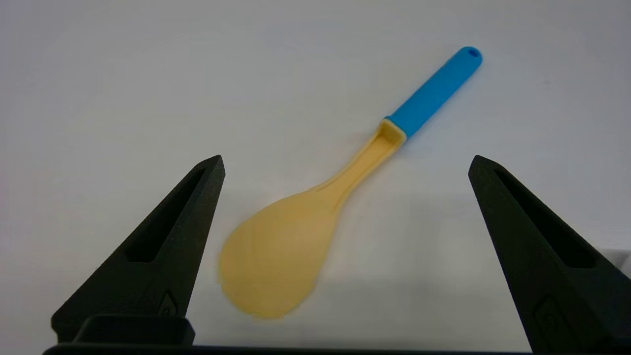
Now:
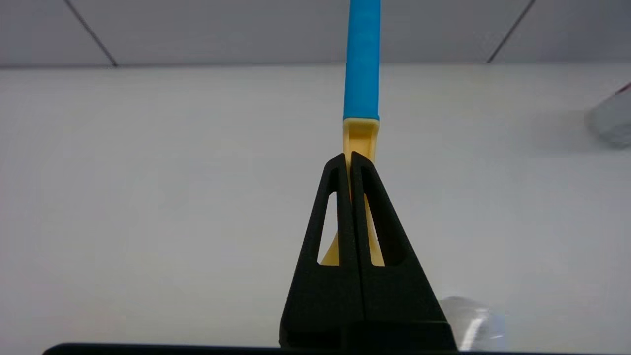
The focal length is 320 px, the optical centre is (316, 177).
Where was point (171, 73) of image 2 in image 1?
out of view
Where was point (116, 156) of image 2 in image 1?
[81, 33]
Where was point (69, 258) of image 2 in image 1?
[5, 167]
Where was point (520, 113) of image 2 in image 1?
out of view
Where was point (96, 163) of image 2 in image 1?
[52, 42]
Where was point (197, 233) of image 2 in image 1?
[196, 137]
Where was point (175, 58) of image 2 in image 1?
out of view
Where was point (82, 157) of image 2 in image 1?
[31, 33]
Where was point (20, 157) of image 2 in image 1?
out of view
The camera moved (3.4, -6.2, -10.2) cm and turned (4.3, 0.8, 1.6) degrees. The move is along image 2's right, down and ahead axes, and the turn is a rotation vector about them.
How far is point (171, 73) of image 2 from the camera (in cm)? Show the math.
Match in image 1: out of view, so can't triangulate
Estimated depth ≈ 39.6 cm
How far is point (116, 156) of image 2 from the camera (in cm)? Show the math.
Match in image 1: (81, 33)
Lens distortion: small
Corrected for the turn = (81, 33) rotated by (-4.3, -0.8, -1.6) degrees = (78, 66)
Shift in y = 66 - 156 = -90 px
Pixels from centre = 66 - 177 = -111 px
Depth = (focal length * move down - pixels from centre * move ahead) / shift = (320 * (-6.2) - (-111) * (-10.2)) / (-90) = (-1984 - 1132.2) / (-90) = -3116.2 / (-90) = 34.6 cm
